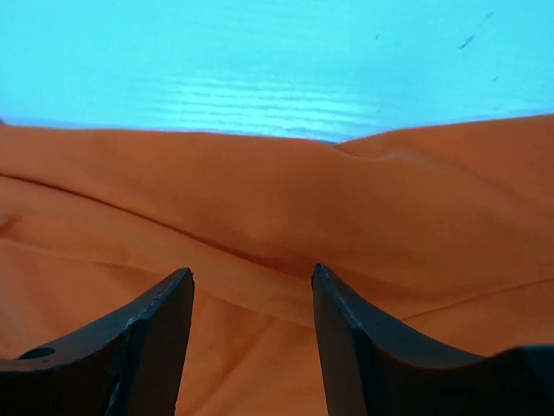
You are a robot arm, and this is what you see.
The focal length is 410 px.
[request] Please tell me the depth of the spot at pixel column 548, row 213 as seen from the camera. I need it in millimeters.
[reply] 165 millimeters
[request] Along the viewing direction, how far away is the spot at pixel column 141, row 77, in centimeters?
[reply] 22 centimeters
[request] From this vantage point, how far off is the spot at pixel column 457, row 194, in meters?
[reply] 0.18 meters
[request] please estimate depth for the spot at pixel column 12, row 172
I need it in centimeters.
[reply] 25 centimeters
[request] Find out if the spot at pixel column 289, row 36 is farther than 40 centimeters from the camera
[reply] no
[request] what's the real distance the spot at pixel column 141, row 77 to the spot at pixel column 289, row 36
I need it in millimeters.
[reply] 87 millimeters
